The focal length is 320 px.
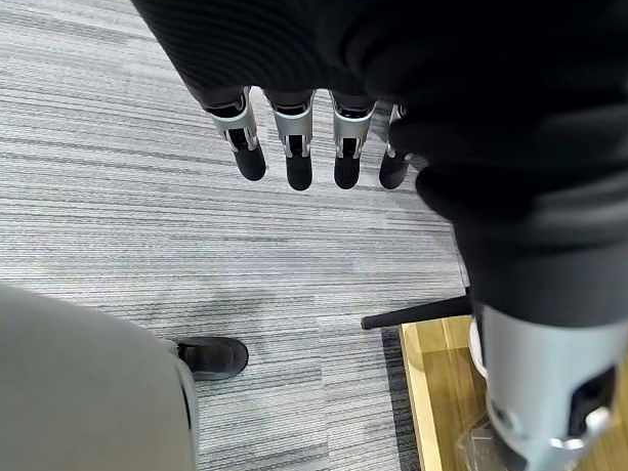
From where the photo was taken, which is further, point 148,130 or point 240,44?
point 148,130

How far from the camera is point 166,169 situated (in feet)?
1.91

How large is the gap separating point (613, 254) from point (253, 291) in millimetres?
545

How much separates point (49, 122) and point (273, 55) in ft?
2.13

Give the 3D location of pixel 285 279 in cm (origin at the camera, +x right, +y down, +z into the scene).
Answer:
(-5.3, 8.1, 58.7)

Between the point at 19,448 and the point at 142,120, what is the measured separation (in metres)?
0.60

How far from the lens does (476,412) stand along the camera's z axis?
0.54m

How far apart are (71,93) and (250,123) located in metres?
0.60

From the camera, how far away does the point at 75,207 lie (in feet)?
1.71

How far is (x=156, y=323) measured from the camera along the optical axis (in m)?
0.50

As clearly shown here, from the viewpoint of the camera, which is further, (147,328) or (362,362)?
(362,362)

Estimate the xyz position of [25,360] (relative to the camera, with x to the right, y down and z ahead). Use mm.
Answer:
(-110, 48, 121)

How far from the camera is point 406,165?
0.581 feet

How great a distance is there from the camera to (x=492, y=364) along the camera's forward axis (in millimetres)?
68

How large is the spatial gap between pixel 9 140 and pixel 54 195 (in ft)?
0.37

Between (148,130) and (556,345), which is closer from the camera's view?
(556,345)

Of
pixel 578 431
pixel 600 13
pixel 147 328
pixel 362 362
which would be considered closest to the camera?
pixel 600 13

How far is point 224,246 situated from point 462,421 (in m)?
0.50

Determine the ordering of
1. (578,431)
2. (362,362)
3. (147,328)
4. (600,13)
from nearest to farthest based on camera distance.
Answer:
(600,13) → (578,431) → (147,328) → (362,362)

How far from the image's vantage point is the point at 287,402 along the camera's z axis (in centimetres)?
52.3

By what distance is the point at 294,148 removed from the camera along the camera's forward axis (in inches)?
7.18

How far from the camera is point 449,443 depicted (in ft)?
1.62

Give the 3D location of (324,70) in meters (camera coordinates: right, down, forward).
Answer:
(0.003, -0.042, 0.084)
